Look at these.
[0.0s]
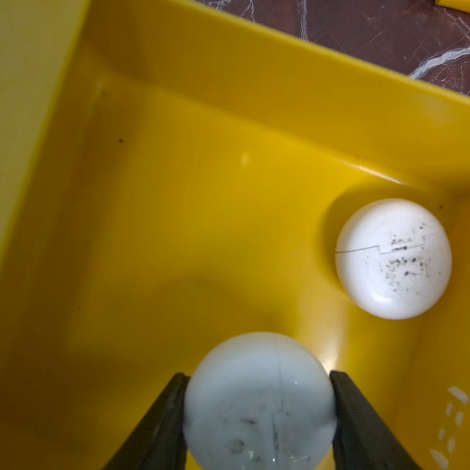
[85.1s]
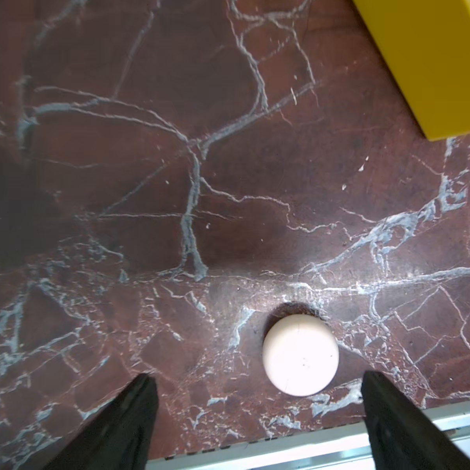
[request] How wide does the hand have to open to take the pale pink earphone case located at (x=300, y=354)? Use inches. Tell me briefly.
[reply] About 1.9 in across.
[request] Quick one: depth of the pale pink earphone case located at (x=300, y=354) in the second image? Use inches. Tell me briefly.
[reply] 6.4 in, roughly.
